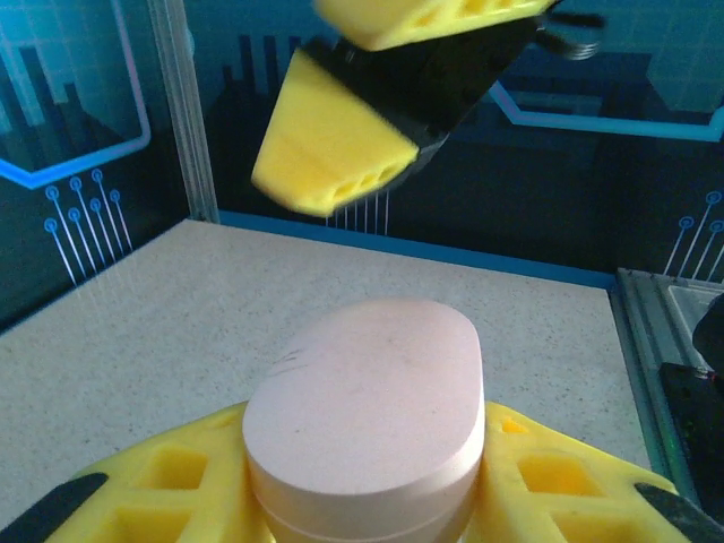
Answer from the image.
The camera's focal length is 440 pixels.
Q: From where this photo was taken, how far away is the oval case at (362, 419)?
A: 6.5 centimeters
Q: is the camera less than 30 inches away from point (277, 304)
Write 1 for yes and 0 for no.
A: 1
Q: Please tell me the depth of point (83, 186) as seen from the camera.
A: 62.1 centimeters
